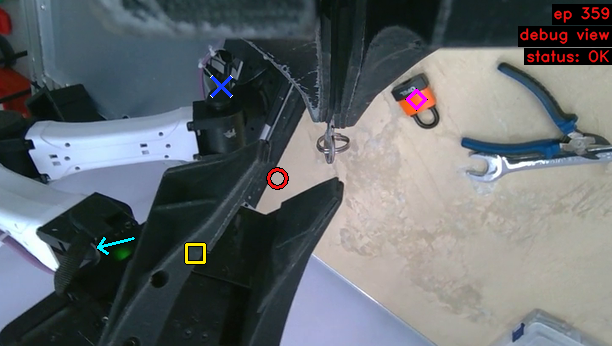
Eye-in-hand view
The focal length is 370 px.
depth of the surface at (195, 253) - 17.2 cm
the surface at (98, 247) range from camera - 27.5 cm
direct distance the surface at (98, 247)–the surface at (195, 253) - 14.9 cm
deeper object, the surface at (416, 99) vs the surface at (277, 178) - the surface at (277, 178)
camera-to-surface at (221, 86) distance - 60.7 cm
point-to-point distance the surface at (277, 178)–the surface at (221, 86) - 19.4 cm
